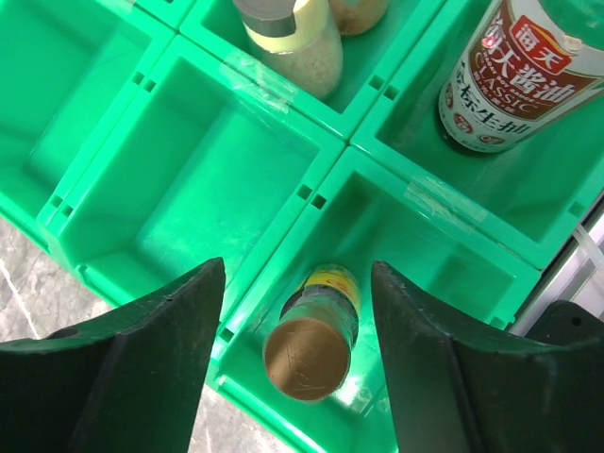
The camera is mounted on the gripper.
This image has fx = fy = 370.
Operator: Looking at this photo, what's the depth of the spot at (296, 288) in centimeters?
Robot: The camera is 27.1cm from the spot at (296, 288).
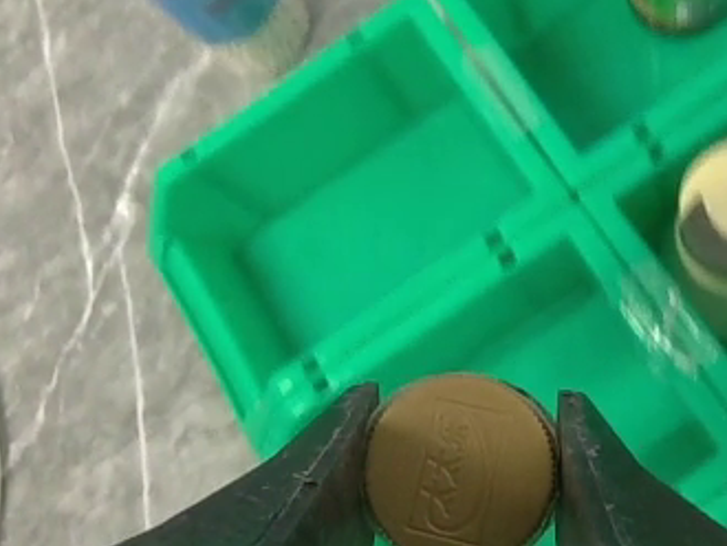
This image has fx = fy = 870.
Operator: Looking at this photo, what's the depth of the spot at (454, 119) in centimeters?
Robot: The camera is 43.8cm from the spot at (454, 119).
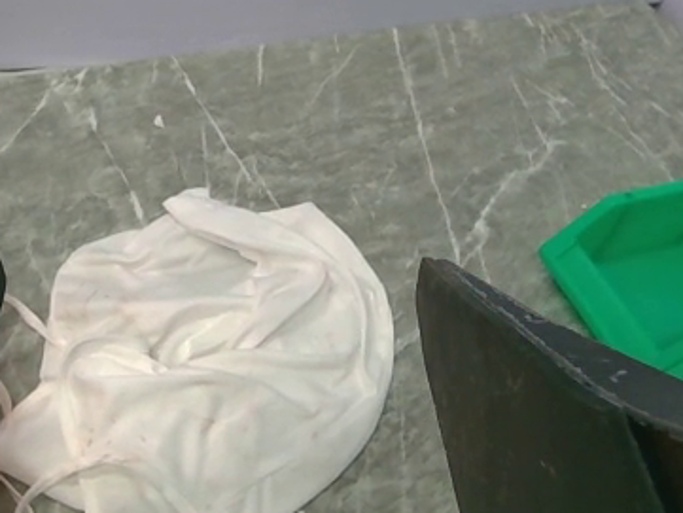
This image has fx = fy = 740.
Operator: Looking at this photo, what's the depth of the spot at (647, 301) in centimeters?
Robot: The camera is 61.6cm from the spot at (647, 301).
